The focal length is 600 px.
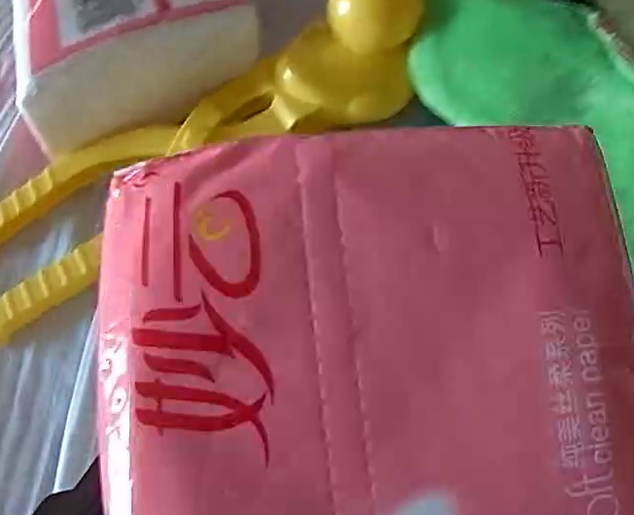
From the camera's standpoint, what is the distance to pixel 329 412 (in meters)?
0.079

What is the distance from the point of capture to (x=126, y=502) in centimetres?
7.9

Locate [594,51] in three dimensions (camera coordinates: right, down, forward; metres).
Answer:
(0.092, -0.070, 0.177)

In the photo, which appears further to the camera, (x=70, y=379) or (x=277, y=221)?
(x=70, y=379)

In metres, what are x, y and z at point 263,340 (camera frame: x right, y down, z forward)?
(-0.008, 0.012, 0.083)

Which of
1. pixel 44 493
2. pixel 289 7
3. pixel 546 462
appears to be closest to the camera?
pixel 546 462

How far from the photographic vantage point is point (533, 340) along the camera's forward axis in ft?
0.259

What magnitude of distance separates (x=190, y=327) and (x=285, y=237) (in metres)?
0.019

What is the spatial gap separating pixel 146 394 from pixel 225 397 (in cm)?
1.2

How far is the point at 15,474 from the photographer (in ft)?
0.535

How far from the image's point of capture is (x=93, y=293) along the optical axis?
0.621 ft

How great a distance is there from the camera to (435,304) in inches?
3.24

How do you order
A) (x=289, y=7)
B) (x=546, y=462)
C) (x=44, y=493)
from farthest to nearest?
(x=289, y=7)
(x=44, y=493)
(x=546, y=462)

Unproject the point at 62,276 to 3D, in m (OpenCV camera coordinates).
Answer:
(-0.085, 0.006, 0.186)

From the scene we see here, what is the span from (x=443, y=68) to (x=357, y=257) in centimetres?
12.8

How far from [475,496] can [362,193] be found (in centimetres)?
4.6

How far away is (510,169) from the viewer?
0.088m

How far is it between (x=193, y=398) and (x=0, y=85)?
9.26 inches

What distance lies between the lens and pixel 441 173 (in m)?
0.089

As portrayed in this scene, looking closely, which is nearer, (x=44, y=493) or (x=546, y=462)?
(x=546, y=462)

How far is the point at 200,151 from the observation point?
0.313 ft

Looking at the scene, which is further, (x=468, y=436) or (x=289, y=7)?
(x=289, y=7)

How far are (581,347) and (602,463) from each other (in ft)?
0.056
